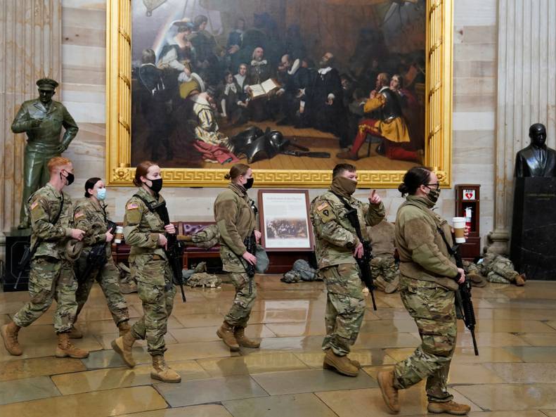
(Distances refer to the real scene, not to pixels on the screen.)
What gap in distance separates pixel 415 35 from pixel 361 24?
97cm

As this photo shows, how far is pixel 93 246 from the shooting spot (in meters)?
6.85

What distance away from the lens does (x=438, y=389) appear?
5.07 m

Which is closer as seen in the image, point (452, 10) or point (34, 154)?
point (34, 154)

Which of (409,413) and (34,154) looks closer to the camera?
(409,413)

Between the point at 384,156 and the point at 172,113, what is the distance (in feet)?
11.9

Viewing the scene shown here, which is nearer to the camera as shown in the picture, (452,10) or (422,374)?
(422,374)

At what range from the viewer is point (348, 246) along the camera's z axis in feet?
19.5

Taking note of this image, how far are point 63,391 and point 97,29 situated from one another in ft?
24.1

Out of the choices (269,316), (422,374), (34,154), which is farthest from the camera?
(34,154)

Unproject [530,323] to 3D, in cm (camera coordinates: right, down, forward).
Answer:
(282, 129, 803)

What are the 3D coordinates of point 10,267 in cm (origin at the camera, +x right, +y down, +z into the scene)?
(-362, 80, 980)

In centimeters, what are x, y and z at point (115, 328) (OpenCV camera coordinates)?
(-171, 126, 763)

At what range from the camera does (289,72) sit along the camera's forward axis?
1197cm

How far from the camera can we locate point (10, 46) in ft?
35.4

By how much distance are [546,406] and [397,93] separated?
308 inches

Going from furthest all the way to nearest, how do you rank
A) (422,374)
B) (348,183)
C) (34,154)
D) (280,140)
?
(280,140) > (34,154) > (348,183) > (422,374)

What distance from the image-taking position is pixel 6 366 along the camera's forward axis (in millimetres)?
6191

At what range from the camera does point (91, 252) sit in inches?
268

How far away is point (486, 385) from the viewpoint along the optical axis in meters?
5.74

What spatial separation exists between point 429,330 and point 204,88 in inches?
304

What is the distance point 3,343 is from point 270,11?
7270 millimetres

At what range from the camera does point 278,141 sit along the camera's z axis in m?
12.0
